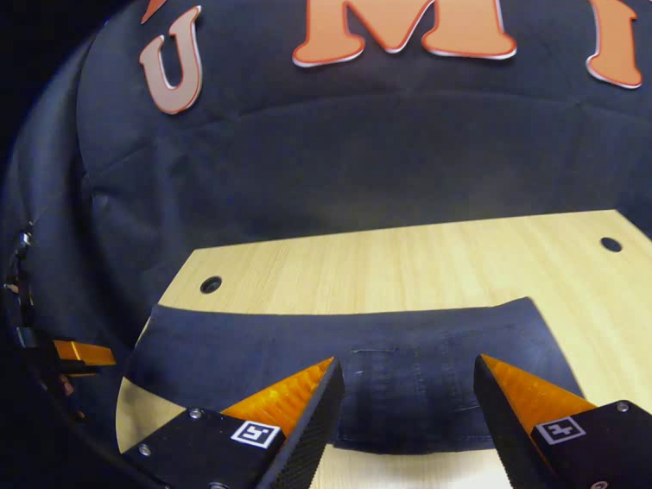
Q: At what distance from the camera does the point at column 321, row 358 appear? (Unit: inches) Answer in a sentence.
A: Looking through the camera, the point at column 321, row 358 is about 13.7 inches away.
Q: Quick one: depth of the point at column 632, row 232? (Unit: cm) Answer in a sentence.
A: The point at column 632, row 232 appears at a camera distance of 34.7 centimetres.
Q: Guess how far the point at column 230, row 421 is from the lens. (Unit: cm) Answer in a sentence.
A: Looking through the camera, the point at column 230, row 421 is about 8.1 centimetres away.
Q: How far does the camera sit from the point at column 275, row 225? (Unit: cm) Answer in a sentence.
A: The point at column 275, row 225 appears at a camera distance of 65.8 centimetres.
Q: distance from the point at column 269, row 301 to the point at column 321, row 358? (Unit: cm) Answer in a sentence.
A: The distance separating the point at column 269, row 301 and the point at column 321, row 358 is roughly 18.7 centimetres.
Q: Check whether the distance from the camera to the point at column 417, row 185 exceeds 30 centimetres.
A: Yes
